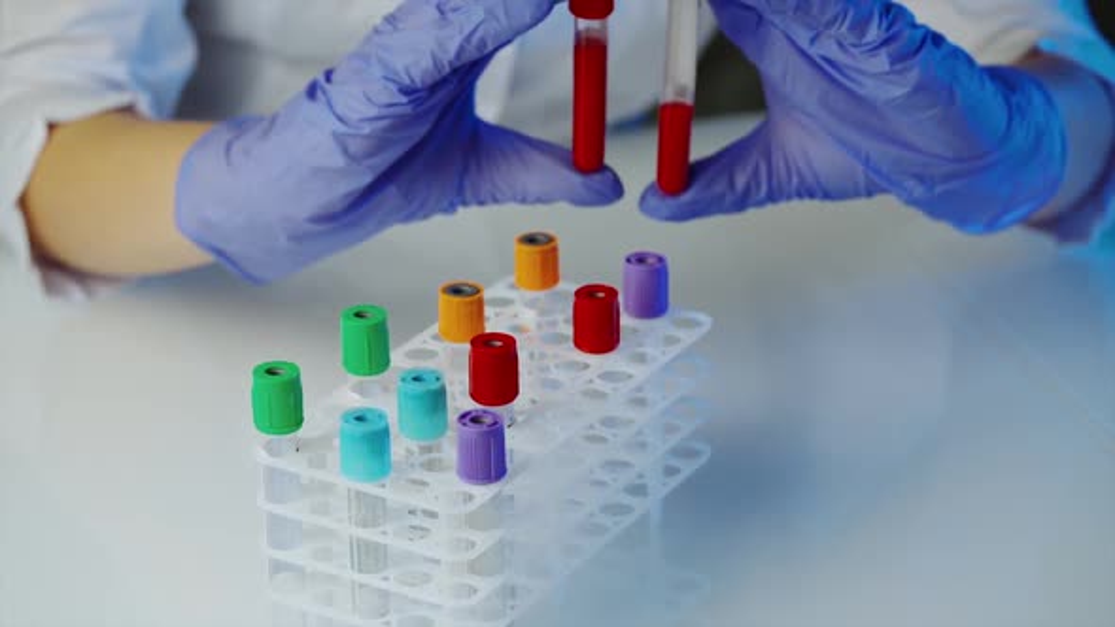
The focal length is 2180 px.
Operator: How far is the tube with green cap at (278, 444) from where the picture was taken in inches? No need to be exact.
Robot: Approx. 30 inches
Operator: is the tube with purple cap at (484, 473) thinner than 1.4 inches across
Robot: Yes
